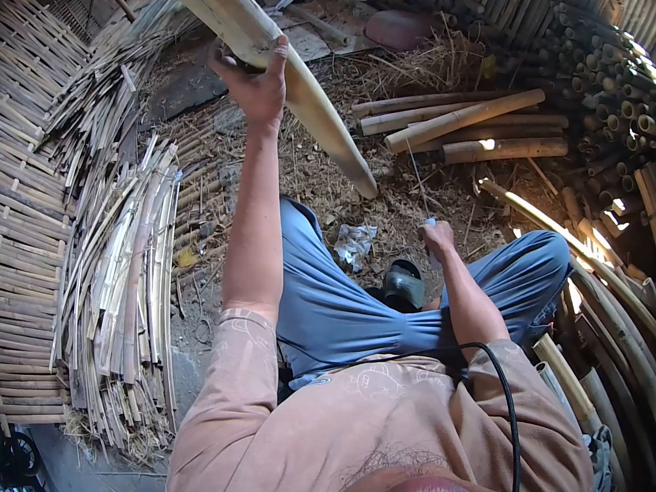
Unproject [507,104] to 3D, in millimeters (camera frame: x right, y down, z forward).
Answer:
(795, -632, 905)

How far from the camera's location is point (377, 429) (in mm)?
248

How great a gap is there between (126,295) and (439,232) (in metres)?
1.097

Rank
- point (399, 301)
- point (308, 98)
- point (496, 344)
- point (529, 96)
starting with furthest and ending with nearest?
point (529, 96) > point (399, 301) > point (308, 98) > point (496, 344)

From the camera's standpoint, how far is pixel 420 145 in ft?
2.910

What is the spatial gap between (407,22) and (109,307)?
6.939ft

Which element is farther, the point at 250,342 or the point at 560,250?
the point at 560,250

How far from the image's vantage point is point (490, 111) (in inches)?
34.99

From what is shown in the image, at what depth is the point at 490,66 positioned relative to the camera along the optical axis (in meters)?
1.028

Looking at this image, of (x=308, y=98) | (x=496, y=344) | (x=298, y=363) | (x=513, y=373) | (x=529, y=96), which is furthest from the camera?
(x=529, y=96)

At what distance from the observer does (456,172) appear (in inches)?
36.92

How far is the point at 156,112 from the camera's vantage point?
59.32 inches

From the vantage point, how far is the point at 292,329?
512 millimetres

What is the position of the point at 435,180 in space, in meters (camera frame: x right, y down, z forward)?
(0.398, -0.242, 0.943)

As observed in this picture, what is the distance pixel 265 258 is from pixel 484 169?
93.8 cm

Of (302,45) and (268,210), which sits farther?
(302,45)

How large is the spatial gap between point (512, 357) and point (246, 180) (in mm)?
454

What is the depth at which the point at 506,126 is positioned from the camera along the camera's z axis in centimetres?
90.0

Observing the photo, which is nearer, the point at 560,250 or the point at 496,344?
the point at 496,344

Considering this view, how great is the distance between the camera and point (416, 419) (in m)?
0.256

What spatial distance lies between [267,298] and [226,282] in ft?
0.206

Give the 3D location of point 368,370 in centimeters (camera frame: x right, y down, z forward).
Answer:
(6.1, 18.9, 38.4)

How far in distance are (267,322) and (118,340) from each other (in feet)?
2.769
